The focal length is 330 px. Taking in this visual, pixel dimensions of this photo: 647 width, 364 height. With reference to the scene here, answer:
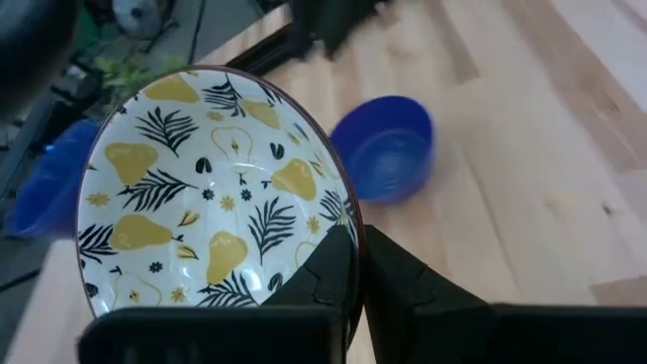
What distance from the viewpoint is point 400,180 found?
1.141 feet

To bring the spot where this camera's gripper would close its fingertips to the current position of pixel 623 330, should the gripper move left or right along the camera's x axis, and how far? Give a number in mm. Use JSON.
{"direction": "right", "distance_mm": 23}

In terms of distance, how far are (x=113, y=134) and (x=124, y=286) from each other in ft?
0.220

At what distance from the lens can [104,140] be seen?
0.453 feet

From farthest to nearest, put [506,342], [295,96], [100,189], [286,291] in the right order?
[295,96]
[100,189]
[286,291]
[506,342]

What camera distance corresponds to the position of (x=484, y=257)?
0.895 feet

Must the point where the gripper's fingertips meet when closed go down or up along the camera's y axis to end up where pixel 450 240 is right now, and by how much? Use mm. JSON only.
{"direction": "down", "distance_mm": 30}

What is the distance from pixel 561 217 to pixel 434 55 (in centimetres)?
24.3

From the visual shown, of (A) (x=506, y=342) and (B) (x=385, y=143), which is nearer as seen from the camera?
(A) (x=506, y=342)

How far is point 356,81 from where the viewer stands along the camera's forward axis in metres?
0.457

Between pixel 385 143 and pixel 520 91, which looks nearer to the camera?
pixel 520 91

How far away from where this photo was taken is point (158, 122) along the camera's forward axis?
140mm

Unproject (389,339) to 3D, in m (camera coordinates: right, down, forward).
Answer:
(0.014, 0.034, 0.073)

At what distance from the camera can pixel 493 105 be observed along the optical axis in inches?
12.99

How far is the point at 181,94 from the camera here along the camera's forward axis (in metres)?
0.131

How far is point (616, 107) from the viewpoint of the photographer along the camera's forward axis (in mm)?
270

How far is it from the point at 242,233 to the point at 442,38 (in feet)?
1.236

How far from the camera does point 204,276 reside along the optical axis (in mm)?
152

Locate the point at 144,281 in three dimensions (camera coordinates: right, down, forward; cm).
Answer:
(-8.3, 4.4, 14.8)

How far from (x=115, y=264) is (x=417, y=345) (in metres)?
0.142

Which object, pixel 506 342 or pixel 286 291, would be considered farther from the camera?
pixel 286 291

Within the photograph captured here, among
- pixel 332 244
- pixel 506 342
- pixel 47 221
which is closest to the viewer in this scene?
pixel 506 342

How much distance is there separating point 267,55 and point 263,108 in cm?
51.4

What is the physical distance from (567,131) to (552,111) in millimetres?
25

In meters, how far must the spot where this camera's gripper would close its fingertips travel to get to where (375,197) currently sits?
0.240

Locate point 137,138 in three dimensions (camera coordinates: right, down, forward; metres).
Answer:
(-0.082, -0.021, 0.142)

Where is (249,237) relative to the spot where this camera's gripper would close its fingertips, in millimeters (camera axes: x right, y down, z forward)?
(-45, 4, 40)
